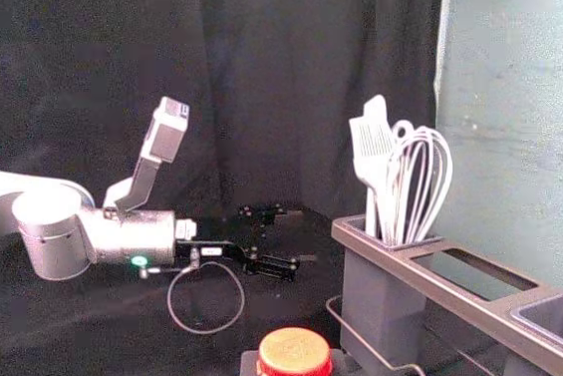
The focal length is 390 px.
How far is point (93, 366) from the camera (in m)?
0.393
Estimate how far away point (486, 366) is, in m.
0.412
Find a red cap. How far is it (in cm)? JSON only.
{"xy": [294, 370], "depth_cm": 12.4}
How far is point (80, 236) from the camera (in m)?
0.381
